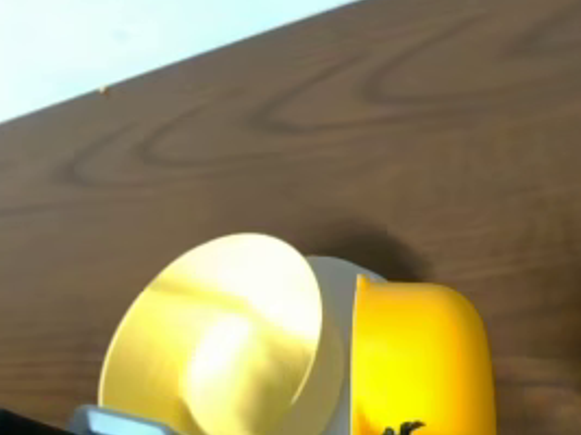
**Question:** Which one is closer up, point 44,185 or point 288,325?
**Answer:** point 288,325

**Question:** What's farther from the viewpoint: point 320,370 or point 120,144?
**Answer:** point 120,144

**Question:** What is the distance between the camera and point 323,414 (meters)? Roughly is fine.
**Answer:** around 0.30 meters

